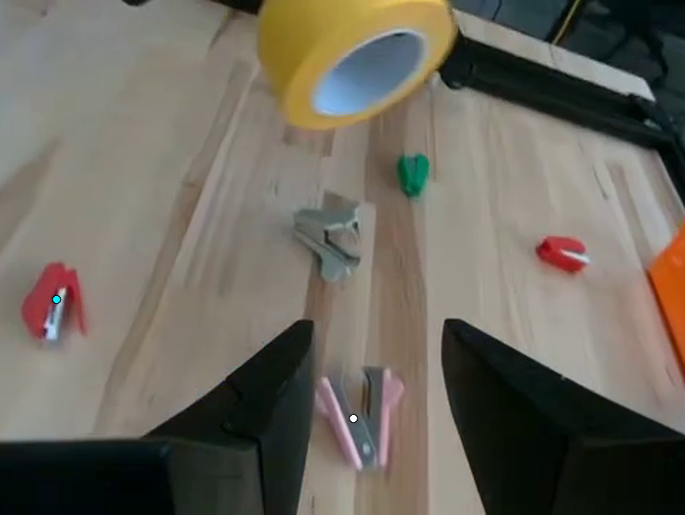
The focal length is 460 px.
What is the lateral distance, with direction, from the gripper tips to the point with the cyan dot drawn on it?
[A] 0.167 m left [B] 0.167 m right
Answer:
[A] 0.167 m left
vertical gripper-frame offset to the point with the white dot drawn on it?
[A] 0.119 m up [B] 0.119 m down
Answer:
[B] 0.119 m down
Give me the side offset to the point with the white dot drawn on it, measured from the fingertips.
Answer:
0.005 m left
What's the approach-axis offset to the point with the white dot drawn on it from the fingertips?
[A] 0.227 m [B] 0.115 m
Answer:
[B] 0.115 m
